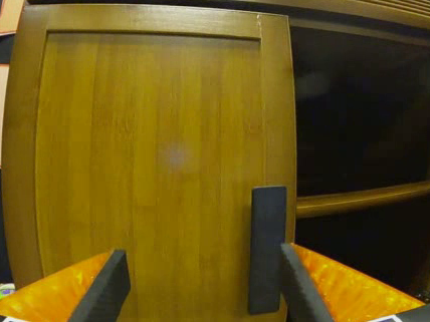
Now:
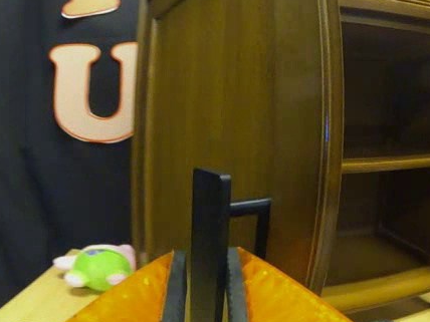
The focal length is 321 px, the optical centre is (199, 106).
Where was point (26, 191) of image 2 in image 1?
out of view
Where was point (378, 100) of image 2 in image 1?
[328, 124]
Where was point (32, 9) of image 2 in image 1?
out of view
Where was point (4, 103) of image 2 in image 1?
out of view
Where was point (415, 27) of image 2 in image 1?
[368, 30]
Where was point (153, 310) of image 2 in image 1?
on the gripper
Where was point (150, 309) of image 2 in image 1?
on the gripper
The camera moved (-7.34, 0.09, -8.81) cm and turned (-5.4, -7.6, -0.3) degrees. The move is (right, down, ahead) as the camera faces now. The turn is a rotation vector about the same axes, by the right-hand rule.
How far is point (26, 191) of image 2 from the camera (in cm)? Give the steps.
Match in image 1: out of view, so can't triangulate
Depth by eye ~ 87.0 cm
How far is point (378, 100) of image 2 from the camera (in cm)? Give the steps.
Match in image 1: (328, 124)
Lens distortion: too large to triangulate
Depth by eye ~ 70.0 cm
